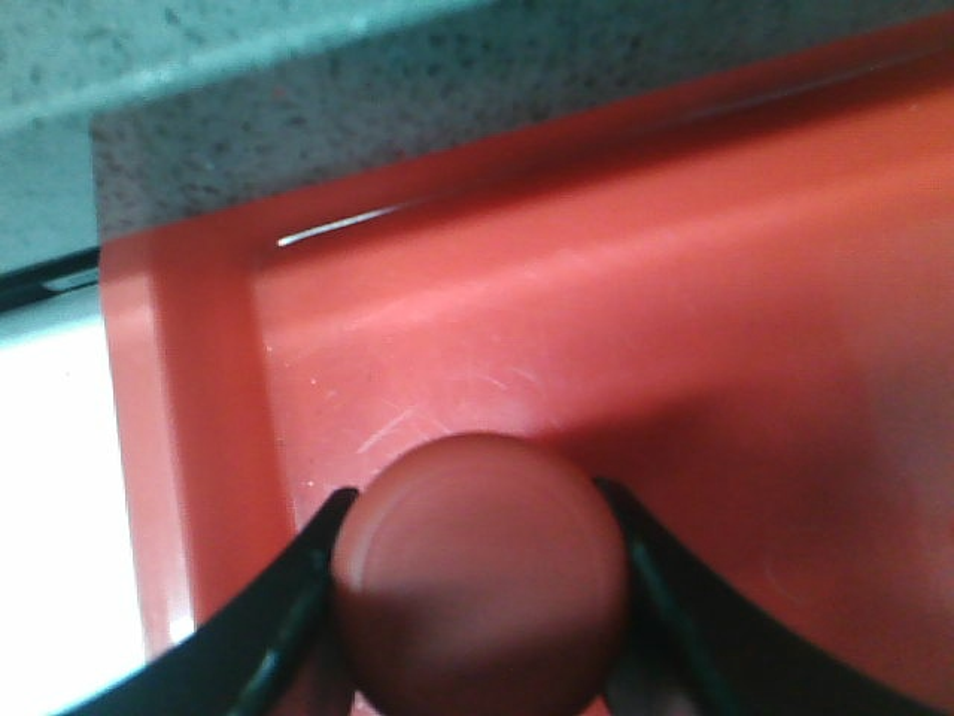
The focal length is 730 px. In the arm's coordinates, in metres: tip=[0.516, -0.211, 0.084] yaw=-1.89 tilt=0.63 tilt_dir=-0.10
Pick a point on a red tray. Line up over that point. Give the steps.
Red tray: at (704, 305)
Going straight down, the gripper lands at: (491, 542)
Offset right in the image: about 0.045 m
Offset up in the image: about 0.053 m
Image right, in the arm's axes = (cos(yaw), sin(yaw)) = (cos(-1.89), sin(-1.89)) = (-0.314, -0.949)
Image up, in the arm's axes = (-sin(yaw), cos(yaw)) = (0.949, -0.314)
Move = offset right * image right + offset up * image up = 0.045 * (-0.314, -0.949) + 0.053 * (0.949, -0.314) = (0.036, -0.059) m
Goal = tip + move = (0.516, -0.211) + (0.036, -0.059) = (0.552, -0.270) m
Distance to move = sqrt(0.036^2 + (-0.059)^2) = 0.069 m
Already lined up (within 0.02 m)? 0.069 >= 0.02, so no
